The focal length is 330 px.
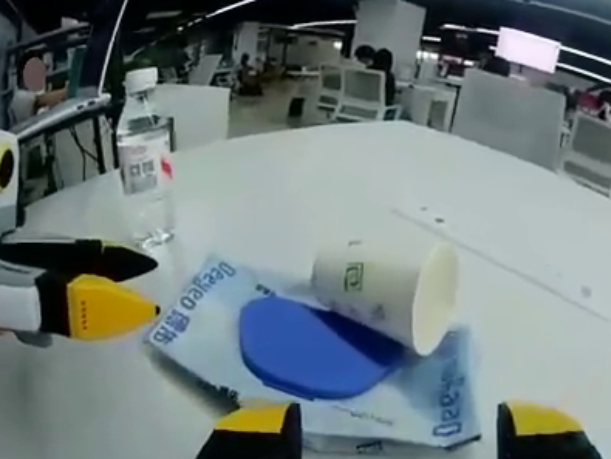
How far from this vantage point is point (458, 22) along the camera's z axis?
4075 mm

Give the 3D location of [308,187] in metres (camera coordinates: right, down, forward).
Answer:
(0.003, -0.059, 0.464)

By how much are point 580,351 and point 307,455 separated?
23.4 cm

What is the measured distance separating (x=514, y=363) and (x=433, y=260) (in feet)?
0.38

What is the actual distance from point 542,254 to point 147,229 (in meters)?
0.45

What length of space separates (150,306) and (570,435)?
0.576 ft

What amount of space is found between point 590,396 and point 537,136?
1244 mm

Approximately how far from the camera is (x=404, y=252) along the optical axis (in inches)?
7.12

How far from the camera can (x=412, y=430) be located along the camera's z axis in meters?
0.14

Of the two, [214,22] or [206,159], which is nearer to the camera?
[206,159]

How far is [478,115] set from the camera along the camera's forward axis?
3.726 ft

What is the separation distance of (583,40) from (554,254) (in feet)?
17.72

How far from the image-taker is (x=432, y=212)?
40.8 centimetres

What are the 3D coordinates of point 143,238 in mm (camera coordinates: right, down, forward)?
(-173, 5, 317)

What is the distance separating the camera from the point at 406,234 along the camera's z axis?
0.35 metres

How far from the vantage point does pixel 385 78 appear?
2.73m

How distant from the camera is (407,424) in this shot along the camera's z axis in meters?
0.14

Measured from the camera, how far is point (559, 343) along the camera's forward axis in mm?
200

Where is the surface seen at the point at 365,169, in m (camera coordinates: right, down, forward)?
(0.099, -0.102, 0.544)

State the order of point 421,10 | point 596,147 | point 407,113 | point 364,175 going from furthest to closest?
point 421,10
point 407,113
point 596,147
point 364,175

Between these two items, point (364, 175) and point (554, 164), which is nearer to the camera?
point (364, 175)

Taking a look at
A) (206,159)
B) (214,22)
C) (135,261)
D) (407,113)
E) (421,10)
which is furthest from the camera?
(214,22)

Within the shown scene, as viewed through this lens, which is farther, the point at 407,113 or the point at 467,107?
the point at 407,113
